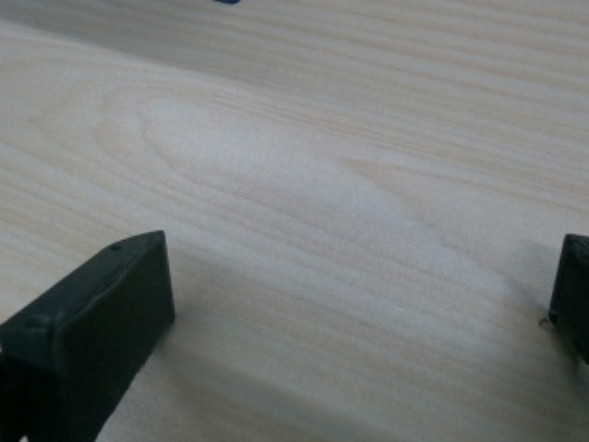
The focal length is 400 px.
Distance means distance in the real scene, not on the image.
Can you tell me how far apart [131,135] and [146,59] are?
0.034 meters

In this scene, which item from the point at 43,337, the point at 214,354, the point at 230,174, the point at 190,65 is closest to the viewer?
the point at 43,337

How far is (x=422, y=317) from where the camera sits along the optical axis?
9.8cm

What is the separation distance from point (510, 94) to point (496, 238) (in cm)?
5.5

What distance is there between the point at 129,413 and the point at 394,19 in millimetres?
152

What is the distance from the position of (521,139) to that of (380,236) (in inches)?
2.26

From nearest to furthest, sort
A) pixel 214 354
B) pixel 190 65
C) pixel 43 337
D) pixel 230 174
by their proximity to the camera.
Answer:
1. pixel 43 337
2. pixel 214 354
3. pixel 230 174
4. pixel 190 65

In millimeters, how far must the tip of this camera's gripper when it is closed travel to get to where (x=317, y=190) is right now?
19

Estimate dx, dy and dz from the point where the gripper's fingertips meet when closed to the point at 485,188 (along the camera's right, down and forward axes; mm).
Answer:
(39, -16, 2)

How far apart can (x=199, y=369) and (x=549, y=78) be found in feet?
0.467

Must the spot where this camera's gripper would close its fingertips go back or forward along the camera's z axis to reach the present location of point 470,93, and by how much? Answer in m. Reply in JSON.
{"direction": "forward", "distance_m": 0.018}

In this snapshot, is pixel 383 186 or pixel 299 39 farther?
pixel 299 39

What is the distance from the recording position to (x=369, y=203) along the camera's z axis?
113mm

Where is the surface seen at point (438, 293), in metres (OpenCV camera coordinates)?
(0.037, 0.019, 0.100)

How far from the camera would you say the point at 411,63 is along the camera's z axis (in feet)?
0.449

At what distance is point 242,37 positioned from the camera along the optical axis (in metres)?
0.147

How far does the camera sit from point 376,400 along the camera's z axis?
9.1 cm

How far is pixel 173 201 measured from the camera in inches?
4.64

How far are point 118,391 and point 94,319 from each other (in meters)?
0.016

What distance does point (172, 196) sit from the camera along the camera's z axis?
0.390ft

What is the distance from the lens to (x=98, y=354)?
2.55 inches

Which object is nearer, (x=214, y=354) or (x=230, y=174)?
(x=214, y=354)

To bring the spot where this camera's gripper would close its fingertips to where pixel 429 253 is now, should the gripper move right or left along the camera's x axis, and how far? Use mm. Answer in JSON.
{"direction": "right", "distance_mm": 19}

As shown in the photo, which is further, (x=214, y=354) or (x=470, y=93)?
(x=470, y=93)

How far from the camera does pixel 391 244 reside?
0.352 feet

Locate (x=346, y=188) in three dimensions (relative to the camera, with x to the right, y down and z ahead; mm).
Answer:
(15, -9, 116)

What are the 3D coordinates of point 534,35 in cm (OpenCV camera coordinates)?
(8.8, -6.8, 14.0)
